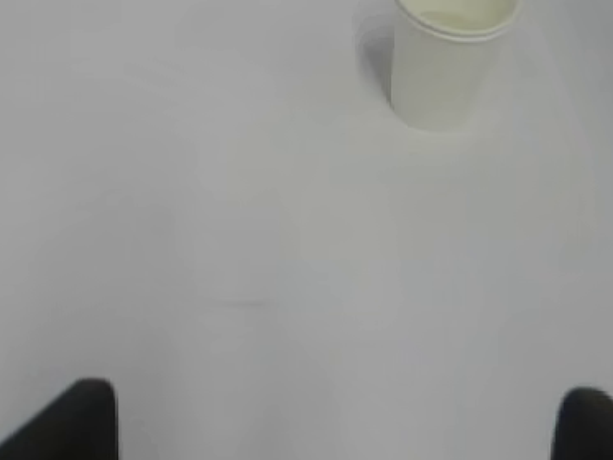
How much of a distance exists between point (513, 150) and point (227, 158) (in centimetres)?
17.0

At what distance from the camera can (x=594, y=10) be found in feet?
1.893

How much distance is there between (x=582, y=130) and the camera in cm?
49.5

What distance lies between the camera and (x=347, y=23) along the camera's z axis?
0.548 meters

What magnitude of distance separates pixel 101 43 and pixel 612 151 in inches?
12.77

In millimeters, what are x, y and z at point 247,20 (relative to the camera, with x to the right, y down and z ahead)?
(-40, -141, 542)

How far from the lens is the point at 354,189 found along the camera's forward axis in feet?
1.476

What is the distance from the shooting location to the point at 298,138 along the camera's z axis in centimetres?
47.3

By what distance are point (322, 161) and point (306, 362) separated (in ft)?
0.432

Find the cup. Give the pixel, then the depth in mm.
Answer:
(451,40), 427 mm

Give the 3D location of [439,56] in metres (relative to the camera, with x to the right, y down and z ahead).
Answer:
(0.073, -0.095, 0.437)

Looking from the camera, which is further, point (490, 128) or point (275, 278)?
point (490, 128)

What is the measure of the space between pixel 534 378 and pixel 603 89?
230mm

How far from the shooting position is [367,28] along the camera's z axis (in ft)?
1.788

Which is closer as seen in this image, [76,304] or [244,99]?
[76,304]

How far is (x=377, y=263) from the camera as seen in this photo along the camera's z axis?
1.375ft

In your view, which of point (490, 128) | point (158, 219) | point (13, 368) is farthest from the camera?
point (490, 128)

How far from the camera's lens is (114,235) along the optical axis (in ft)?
1.374
